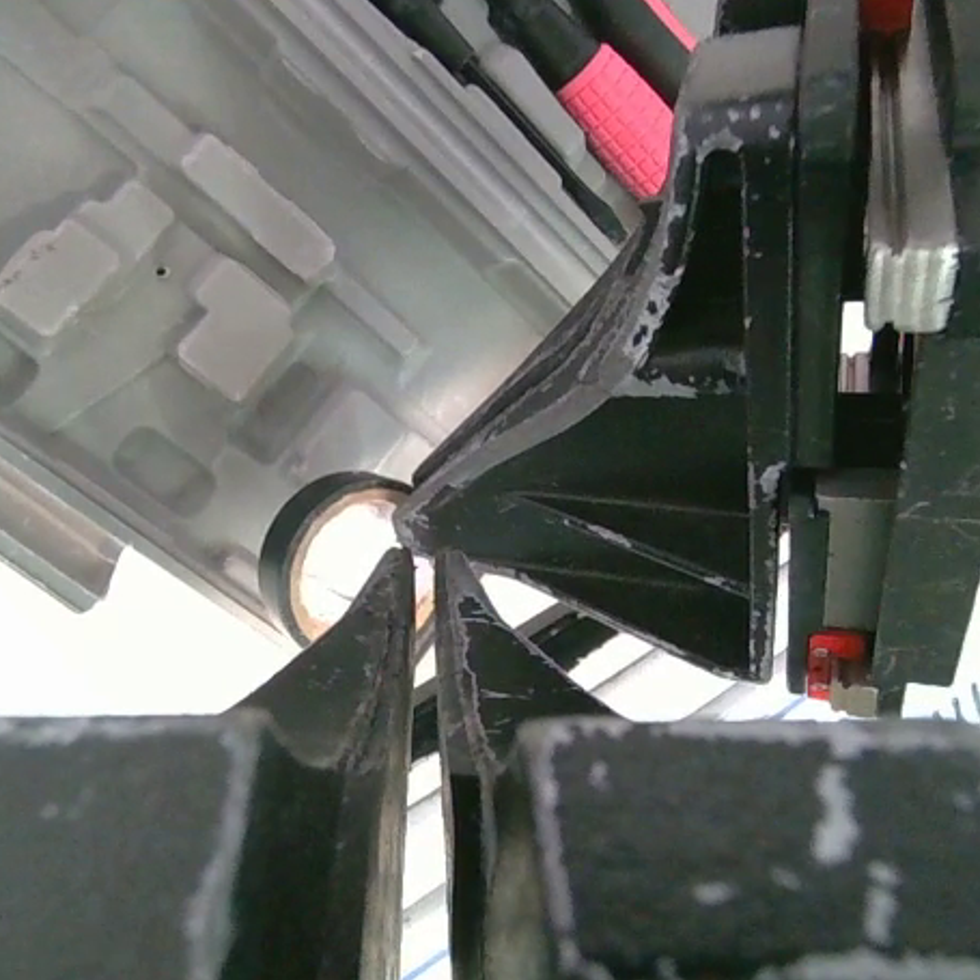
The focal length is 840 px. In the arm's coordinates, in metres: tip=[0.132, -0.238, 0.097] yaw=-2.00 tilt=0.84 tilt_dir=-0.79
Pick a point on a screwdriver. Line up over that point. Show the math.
Screwdriver: at (416, 16)
Going straight down, the gripper lands at: (362, 538)
Error right in the picture ≈ 0.025 m
Error up in the picture ≈ 0.125 m
Picture right, in the arm's axes = (cos(yaw), sin(yaw)) = (cos(-2.00), sin(-2.00)) = (-0.416, -0.909)
Picture up, in the arm's axes = (-sin(yaw), cos(yaw)) = (0.909, -0.416)
Move = error right × picture right + error up × picture up = 0.025 × (-0.416, -0.909) + 0.125 × (0.909, -0.416) = (0.103, -0.075) m
New position = tip + move = (0.132, -0.238) + (0.103, -0.075) = (0.235, -0.313) m
Distance to move = √(0.103² + (-0.075)²) = 0.127 m
Lined up already (within 0.02 m)? 0.127 ≥ 0.02, so no
